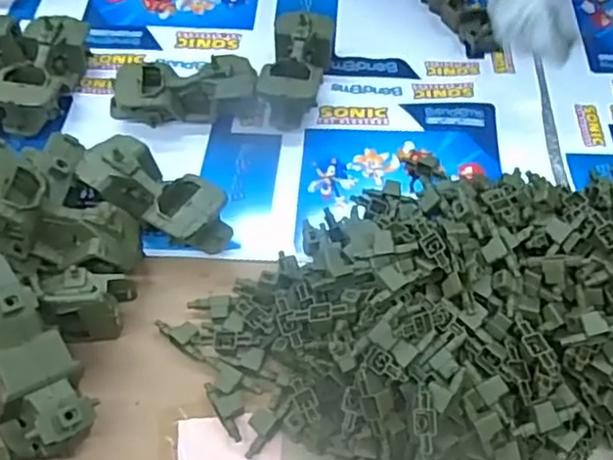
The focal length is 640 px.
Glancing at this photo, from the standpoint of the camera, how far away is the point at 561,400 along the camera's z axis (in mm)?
572

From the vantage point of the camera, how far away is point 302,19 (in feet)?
2.739

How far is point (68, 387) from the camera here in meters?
0.600

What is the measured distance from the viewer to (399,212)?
0.712 m

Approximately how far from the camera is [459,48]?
0.903m

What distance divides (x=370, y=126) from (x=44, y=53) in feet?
1.357

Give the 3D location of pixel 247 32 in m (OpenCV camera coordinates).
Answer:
(-0.082, -0.279, 0.941)

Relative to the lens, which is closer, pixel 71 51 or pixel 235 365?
pixel 235 365

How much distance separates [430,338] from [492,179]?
28.4cm

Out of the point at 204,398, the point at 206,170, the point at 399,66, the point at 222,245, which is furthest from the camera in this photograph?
the point at 399,66

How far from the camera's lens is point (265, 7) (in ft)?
3.171

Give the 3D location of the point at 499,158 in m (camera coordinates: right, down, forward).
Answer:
(0.242, -0.090, 0.799)

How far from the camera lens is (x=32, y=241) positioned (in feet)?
2.151

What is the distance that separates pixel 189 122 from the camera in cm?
84.8

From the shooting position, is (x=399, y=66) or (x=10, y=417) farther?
(x=399, y=66)

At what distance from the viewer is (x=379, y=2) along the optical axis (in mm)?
967

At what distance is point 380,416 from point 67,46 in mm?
611

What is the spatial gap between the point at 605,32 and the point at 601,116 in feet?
0.528

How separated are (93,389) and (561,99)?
2.217 ft

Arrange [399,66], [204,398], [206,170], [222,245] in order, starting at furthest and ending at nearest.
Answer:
1. [399,66]
2. [206,170]
3. [222,245]
4. [204,398]

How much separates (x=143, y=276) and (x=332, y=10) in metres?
0.495

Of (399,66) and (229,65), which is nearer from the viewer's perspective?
(229,65)

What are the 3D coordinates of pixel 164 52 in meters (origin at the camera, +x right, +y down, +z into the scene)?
(-0.194, -0.244, 0.922)
